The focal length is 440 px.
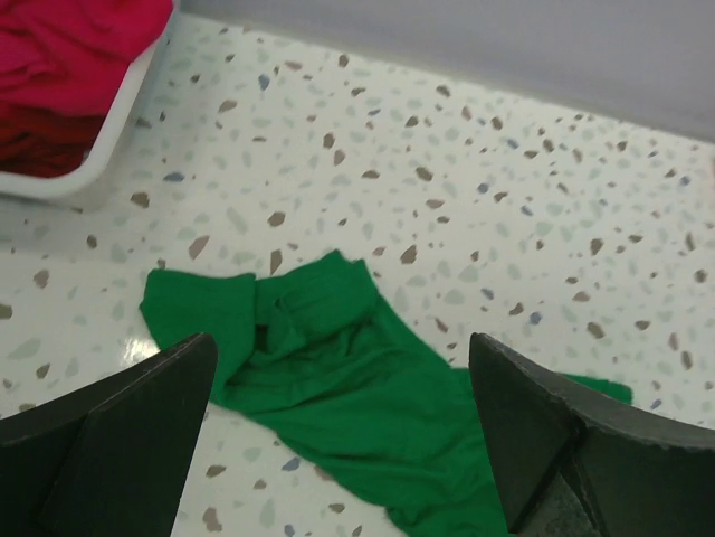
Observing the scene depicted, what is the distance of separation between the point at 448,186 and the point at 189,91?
0.996 ft

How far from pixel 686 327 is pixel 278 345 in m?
0.459

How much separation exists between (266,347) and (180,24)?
1.301 ft

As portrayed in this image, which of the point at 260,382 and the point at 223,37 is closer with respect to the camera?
the point at 260,382

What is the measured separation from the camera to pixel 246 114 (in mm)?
474

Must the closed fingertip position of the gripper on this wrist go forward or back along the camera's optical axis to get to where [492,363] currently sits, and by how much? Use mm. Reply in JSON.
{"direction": "back", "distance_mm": 23}

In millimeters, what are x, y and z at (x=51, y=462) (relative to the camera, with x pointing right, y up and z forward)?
(-51, -31, 70)

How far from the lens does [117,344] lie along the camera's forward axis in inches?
14.67

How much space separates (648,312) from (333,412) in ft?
1.235

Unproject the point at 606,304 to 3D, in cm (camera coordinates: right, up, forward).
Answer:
(26.8, -3.6, 48.1)

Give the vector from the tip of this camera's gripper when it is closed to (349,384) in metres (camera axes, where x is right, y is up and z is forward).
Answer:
(-0.005, -0.071, 0.223)

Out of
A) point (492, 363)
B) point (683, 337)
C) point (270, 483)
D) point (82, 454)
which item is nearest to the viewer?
point (82, 454)

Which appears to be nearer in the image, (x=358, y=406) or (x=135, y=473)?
(x=135, y=473)

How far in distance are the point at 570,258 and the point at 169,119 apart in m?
0.464

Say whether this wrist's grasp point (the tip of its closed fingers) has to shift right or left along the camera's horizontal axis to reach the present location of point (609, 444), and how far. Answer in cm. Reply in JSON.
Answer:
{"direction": "right", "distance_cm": 4.6}

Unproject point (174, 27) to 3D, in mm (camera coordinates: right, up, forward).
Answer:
(-218, 281, 496)

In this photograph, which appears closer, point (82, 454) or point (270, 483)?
point (82, 454)

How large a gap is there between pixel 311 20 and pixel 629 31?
1.228ft

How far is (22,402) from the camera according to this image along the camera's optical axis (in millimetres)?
345

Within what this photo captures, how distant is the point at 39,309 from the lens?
0.370 m

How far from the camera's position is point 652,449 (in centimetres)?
5.7

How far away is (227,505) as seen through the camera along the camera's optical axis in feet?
1.141

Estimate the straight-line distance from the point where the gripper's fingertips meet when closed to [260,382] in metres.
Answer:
0.245

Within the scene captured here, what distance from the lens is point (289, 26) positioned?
531mm

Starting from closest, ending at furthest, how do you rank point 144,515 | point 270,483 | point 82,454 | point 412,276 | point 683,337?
point 82,454 < point 144,515 < point 270,483 < point 412,276 < point 683,337

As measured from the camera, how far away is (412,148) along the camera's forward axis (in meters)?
0.501

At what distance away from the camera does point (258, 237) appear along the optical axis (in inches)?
16.92
